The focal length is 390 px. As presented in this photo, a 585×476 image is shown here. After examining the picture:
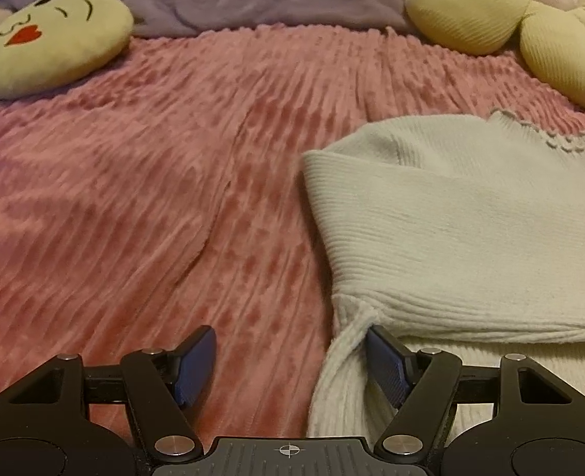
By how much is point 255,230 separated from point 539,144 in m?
0.248

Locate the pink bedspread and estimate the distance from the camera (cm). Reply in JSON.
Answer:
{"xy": [106, 208], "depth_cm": 22.6}

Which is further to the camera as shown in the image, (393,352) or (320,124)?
(320,124)

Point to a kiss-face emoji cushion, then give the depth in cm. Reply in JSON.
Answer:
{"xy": [52, 39], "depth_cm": 35.3}

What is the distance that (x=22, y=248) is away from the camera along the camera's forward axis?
206 mm

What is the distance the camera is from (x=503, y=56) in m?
0.431

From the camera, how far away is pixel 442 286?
0.170m

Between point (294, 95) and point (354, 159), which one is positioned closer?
point (354, 159)

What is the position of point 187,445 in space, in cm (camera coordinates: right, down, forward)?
(-1.9, 3.7, 6.0)

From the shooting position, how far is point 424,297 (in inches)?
6.47

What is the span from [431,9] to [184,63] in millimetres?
331

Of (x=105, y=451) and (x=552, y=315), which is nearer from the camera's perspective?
(x=105, y=451)

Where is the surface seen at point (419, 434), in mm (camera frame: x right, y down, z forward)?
(24, 37, 64)

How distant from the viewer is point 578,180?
0.792 feet

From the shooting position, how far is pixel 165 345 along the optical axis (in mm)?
169

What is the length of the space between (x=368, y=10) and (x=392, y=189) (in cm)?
39.5

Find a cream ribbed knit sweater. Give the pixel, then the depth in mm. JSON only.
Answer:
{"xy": [492, 229], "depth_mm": 201}

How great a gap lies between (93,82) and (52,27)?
0.109 m

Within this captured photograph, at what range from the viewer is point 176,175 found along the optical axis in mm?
248

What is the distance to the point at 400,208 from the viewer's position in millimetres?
208
